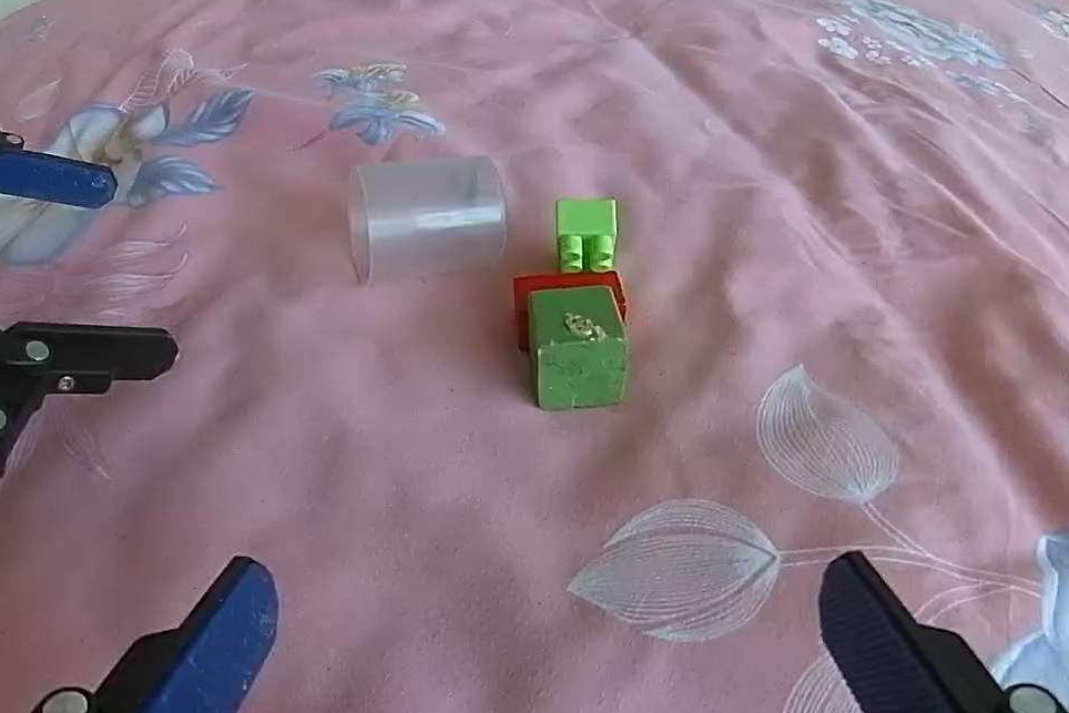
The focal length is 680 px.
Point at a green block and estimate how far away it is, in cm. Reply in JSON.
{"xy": [573, 325], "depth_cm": 21.9}
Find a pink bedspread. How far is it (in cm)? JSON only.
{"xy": [974, 305], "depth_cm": 26.5}
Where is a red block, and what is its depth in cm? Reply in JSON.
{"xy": [542, 279], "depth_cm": 25.0}
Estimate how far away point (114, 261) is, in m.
0.262
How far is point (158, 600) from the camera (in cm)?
16.6
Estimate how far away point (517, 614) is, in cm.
17.4
